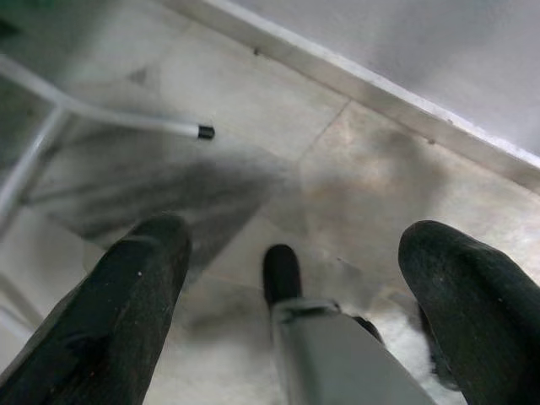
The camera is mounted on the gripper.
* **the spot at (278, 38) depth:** 60.0 cm.
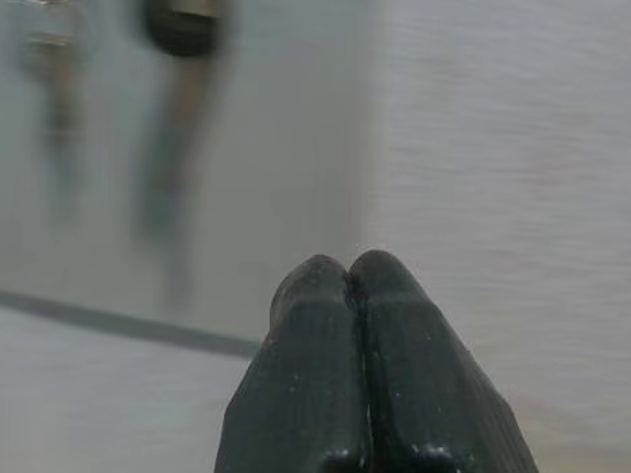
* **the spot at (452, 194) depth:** 18.1 cm.
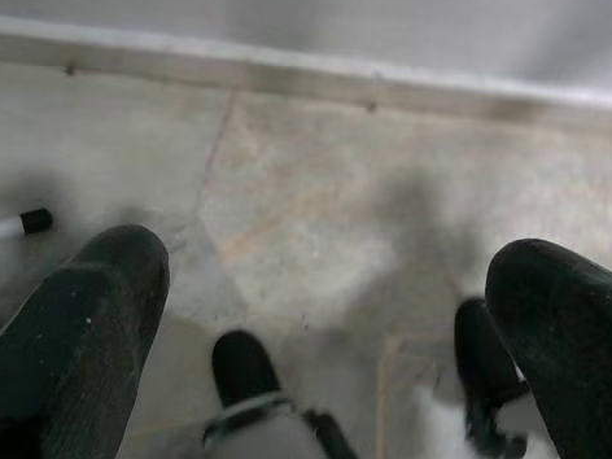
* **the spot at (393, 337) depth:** 65.3 cm.
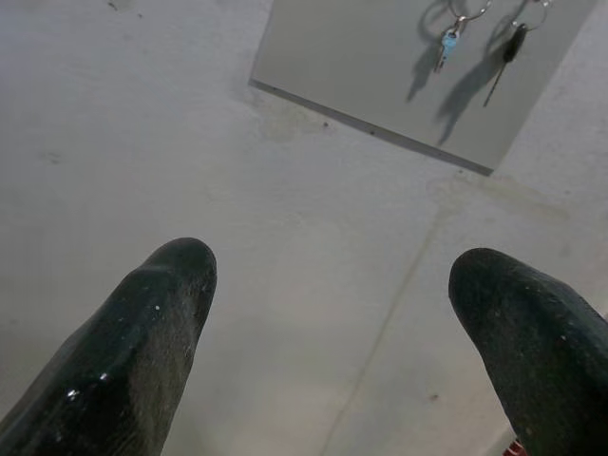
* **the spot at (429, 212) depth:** 48.4 cm.
